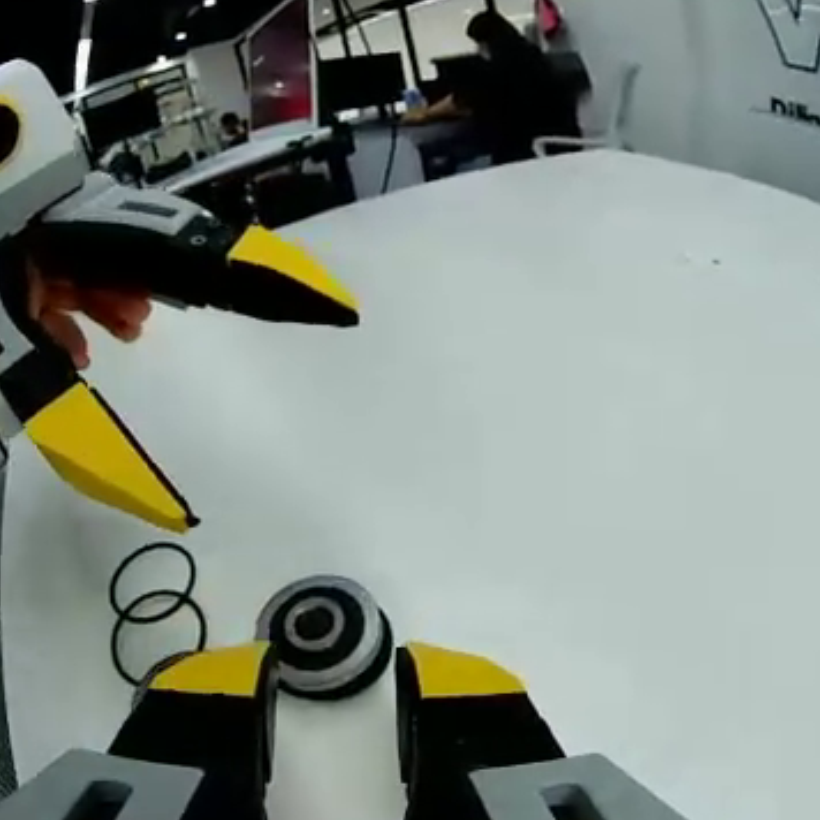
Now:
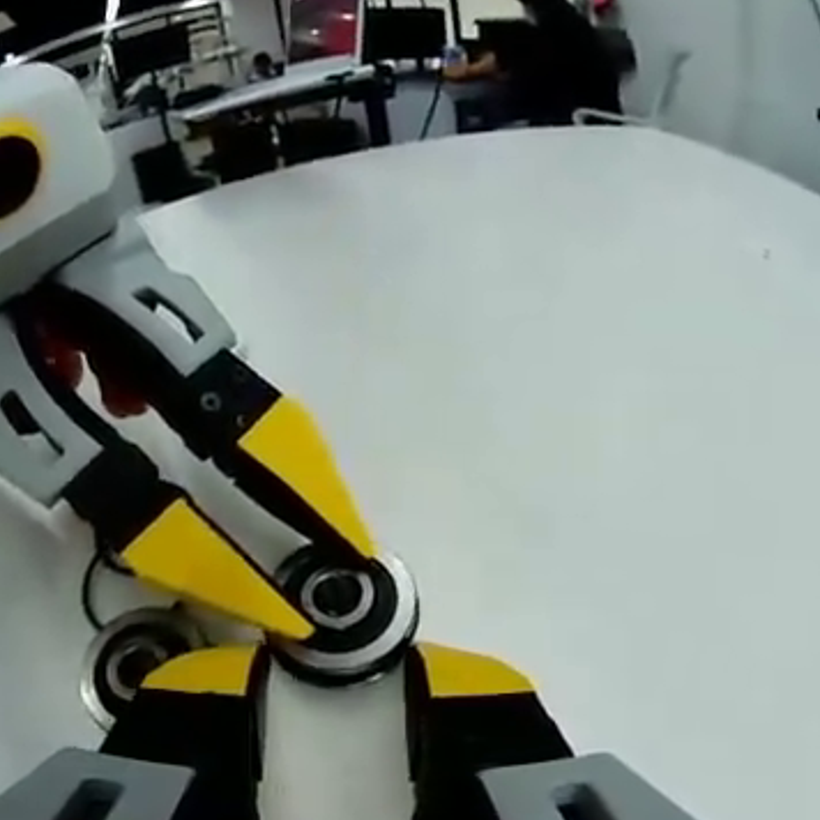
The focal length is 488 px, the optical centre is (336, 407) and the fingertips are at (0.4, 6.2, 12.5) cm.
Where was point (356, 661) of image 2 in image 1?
[334, 676]
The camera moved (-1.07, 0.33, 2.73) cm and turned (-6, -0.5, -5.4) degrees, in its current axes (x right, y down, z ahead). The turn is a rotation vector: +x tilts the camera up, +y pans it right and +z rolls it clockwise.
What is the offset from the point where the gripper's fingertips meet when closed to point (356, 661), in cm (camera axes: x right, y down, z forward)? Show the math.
In image 1: (334, 676)
Lens distortion: too large to triangulate
Depth: about 10.9 cm
Right of the camera: about 0.5 cm
Down from the camera: about 6.3 cm
Offset = (right, down, depth) - fingertips = (0.5, 6.3, 10.9) - (0.4, 6.2, 12.5) = (0.1, 0.1, -1.6) cm
Between the fingers? yes
